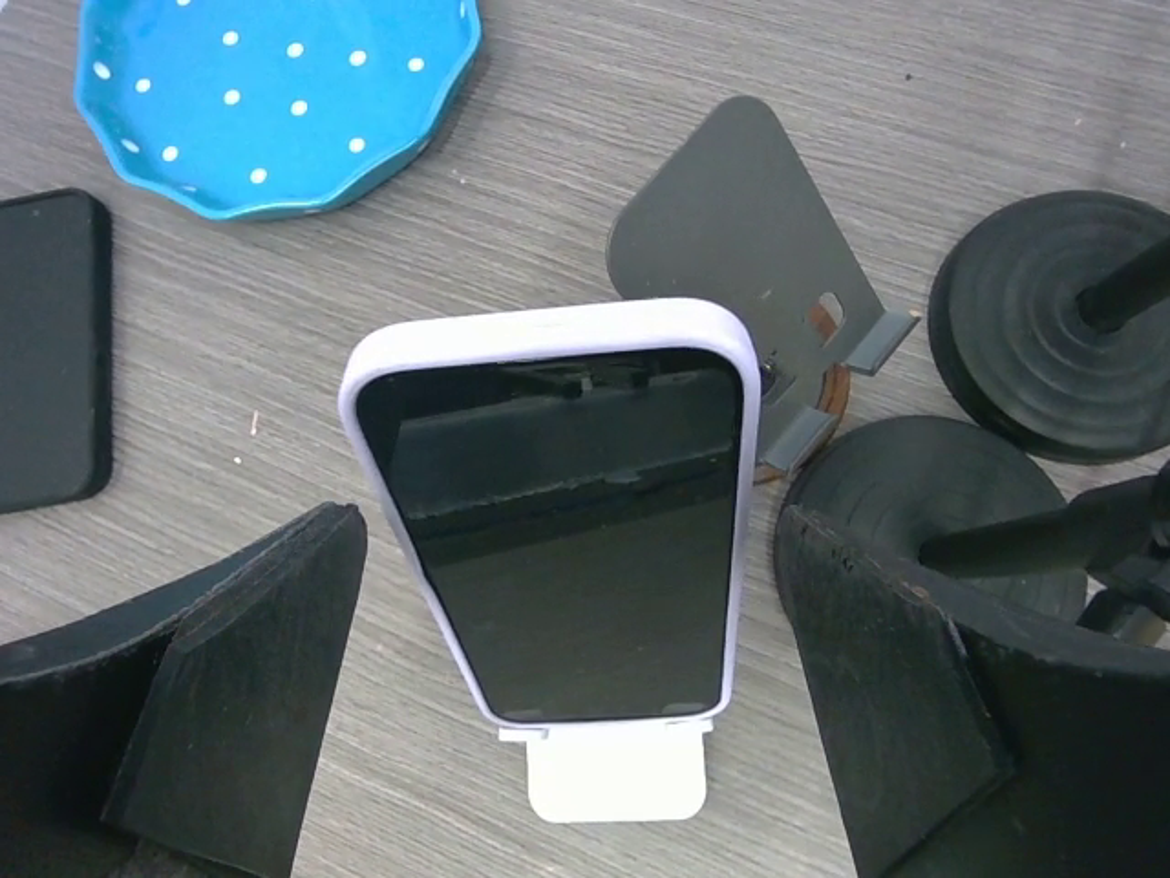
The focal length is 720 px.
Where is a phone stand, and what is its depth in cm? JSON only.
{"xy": [1050, 311], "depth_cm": 27.3}
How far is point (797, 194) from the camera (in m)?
0.208
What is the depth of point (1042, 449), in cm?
27.2
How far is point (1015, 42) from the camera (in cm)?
31.7
